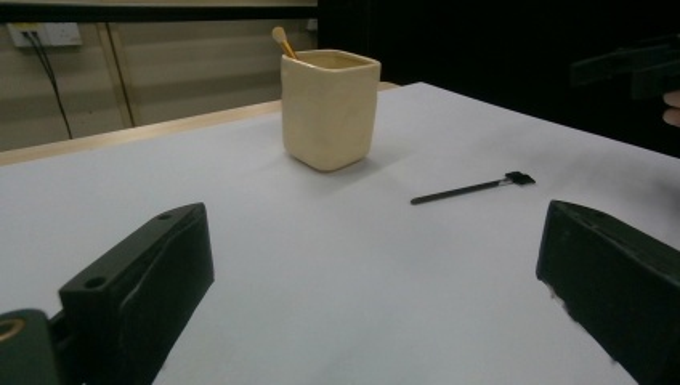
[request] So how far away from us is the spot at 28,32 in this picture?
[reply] 41 inches from the camera.
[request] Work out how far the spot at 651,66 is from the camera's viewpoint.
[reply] Around 12 inches.
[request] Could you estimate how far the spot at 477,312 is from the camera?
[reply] I'd estimate 9 inches.
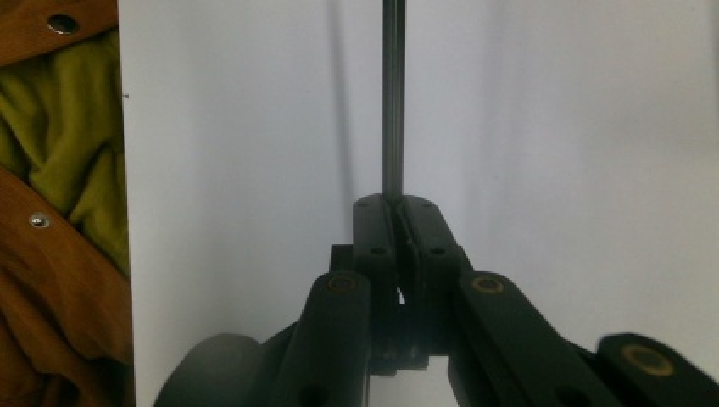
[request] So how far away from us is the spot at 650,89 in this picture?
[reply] 7 inches from the camera.
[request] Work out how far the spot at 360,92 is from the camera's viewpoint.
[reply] Around 7 inches.
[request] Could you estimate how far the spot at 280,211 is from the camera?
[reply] I'd estimate 7 inches.
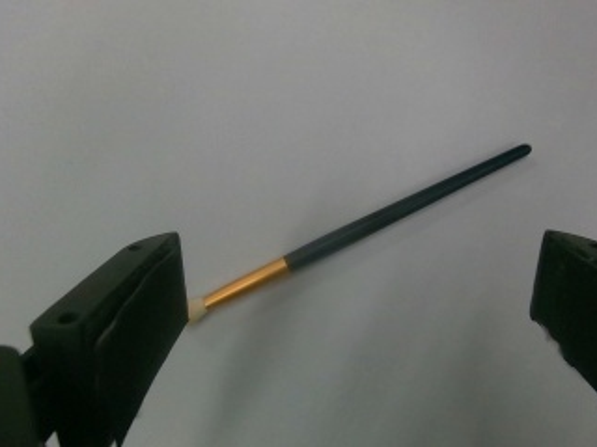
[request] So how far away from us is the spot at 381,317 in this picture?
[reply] 6 inches from the camera.
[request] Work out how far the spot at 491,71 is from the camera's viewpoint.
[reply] Around 7 inches.
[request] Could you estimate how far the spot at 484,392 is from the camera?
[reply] I'd estimate 6 inches.
